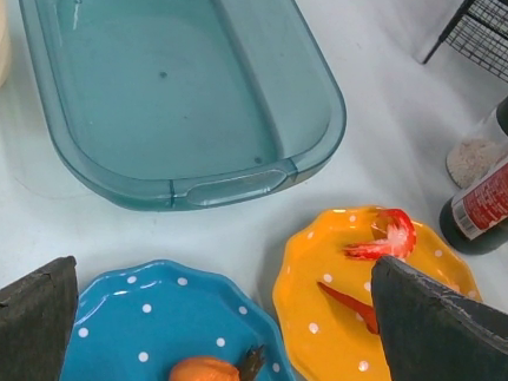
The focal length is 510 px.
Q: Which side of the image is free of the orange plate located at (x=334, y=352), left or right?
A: Left.
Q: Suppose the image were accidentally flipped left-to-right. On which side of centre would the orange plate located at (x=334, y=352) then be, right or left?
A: Left.
